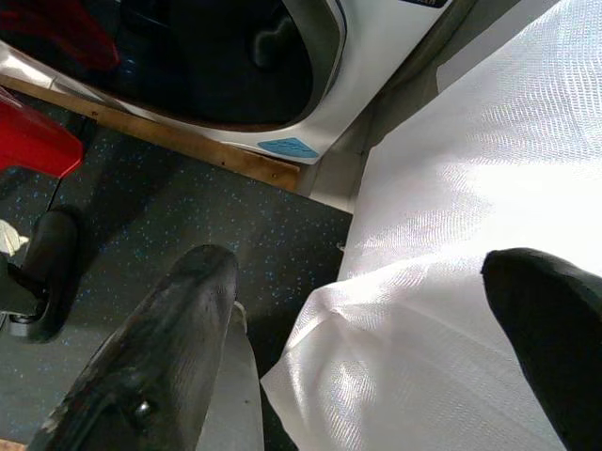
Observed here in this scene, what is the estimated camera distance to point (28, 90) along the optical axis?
0.689m

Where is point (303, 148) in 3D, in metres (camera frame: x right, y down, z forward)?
(0.005, -0.120, 0.612)

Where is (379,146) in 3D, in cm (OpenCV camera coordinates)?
(6.4, -6.2, 30.5)

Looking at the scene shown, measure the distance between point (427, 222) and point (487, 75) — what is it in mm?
75

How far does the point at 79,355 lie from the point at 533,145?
65.6 cm

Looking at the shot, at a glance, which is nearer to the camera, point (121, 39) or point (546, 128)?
point (546, 128)

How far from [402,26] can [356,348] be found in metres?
0.216

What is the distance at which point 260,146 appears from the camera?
2.084 feet

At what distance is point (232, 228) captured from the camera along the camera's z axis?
0.627 meters

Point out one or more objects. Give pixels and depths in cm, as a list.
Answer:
- white plastic bag (471,187): 17.5 cm
- dark speckled floor (187,215): 61.8 cm

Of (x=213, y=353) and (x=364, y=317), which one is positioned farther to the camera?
(x=364, y=317)

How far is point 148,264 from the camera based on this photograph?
1.983 feet

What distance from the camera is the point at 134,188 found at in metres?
0.611

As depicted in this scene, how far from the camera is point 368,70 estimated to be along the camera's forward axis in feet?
1.077

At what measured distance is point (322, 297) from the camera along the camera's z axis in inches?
9.23

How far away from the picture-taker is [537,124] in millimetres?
147

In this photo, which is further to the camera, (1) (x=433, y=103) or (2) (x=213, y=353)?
(1) (x=433, y=103)

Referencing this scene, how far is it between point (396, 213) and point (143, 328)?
0.184 m
